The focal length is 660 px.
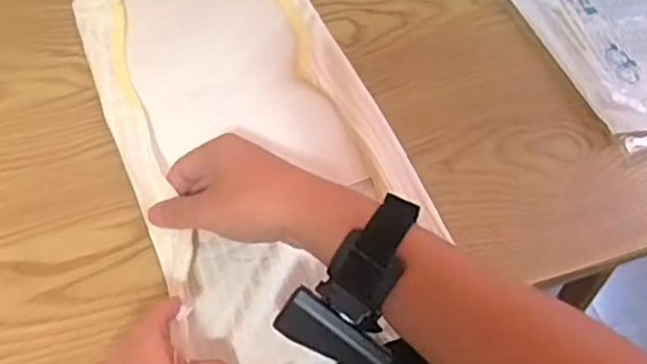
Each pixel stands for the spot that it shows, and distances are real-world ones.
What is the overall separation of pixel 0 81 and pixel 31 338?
22.4 cm

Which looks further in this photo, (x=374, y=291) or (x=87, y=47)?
(x=87, y=47)

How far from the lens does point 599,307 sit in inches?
48.91

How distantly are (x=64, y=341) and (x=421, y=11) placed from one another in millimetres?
413

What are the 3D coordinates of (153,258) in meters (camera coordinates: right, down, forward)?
(-0.116, 0.052, 0.456)

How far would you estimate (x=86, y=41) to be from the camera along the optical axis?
21.77 inches

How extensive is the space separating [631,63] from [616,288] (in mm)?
800

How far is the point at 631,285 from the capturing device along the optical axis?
1.278m

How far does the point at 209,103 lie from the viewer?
1.746ft

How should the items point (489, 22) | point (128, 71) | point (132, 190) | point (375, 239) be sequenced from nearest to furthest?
point (375, 239) < point (132, 190) < point (128, 71) < point (489, 22)

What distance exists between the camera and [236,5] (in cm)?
58.9

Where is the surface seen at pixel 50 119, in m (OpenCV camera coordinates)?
(-0.214, -0.050, 0.513)

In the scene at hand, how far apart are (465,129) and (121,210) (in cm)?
28.3

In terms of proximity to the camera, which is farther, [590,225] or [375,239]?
[590,225]

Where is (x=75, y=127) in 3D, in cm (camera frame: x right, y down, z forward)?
(-19.4, -4.3, 51.1)

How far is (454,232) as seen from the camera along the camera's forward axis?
49.2cm

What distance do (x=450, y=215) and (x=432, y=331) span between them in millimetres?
149

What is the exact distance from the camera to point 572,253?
1.633 ft

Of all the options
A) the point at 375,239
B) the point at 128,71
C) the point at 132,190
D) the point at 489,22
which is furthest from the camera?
the point at 489,22

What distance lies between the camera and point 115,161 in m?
0.496

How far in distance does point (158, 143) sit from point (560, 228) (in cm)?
31.7

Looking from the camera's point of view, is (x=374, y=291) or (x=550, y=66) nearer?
(x=374, y=291)

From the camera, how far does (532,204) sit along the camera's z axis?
52.0cm
